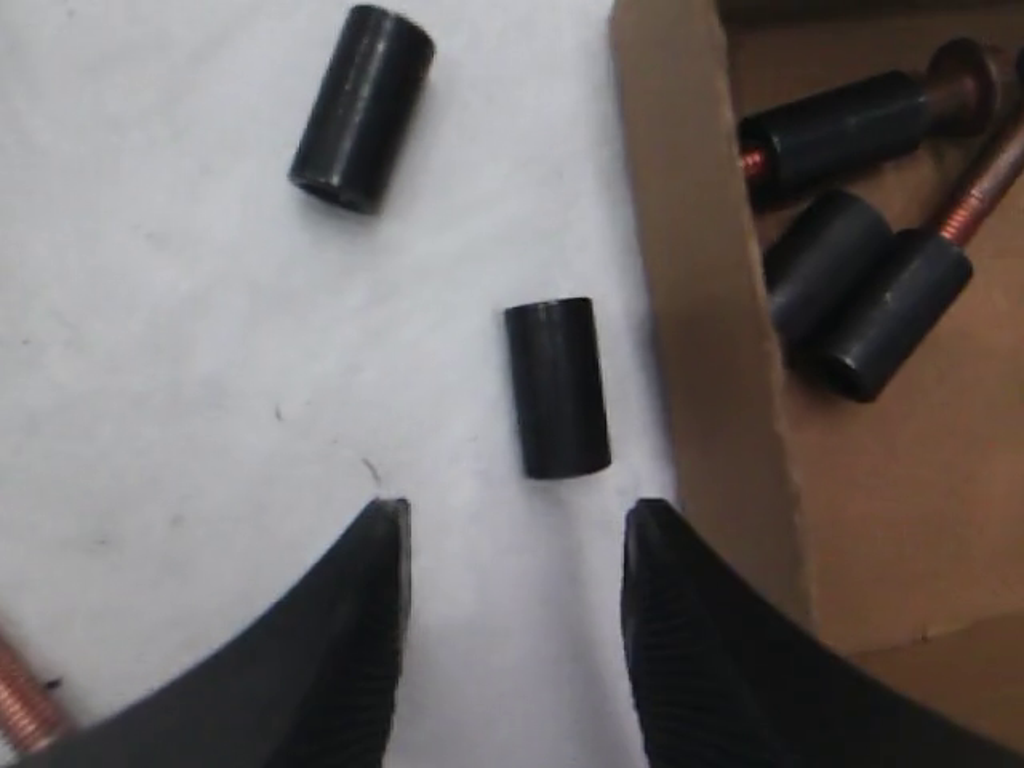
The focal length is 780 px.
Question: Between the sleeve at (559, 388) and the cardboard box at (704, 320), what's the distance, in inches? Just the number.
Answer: 1.2

